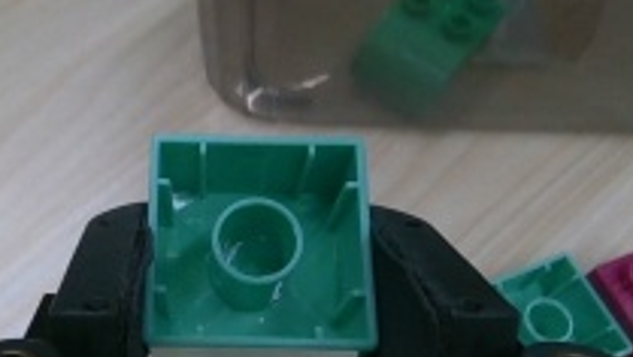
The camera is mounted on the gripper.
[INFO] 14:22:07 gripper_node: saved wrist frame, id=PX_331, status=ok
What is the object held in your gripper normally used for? Building things in play
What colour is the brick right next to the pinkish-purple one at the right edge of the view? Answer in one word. Green
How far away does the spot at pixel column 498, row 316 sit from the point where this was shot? ~78 mm
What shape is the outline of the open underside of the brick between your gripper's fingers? A square
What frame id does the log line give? PX_331
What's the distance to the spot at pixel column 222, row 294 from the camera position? ~105 mm
